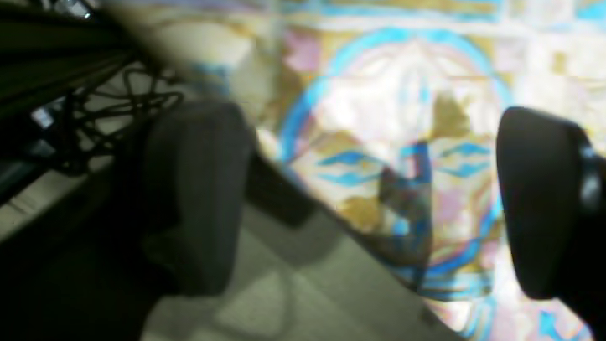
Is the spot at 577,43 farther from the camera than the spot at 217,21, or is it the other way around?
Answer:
spot at 577,43
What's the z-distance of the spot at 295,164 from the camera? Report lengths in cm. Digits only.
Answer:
14.2
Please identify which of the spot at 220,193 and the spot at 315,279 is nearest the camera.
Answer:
spot at 220,193
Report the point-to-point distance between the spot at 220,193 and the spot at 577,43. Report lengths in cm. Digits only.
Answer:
14.1
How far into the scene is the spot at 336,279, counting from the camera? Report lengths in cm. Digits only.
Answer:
111.1
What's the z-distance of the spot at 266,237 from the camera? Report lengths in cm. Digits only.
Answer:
104.9
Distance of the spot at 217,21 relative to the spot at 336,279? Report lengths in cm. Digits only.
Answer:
103.8
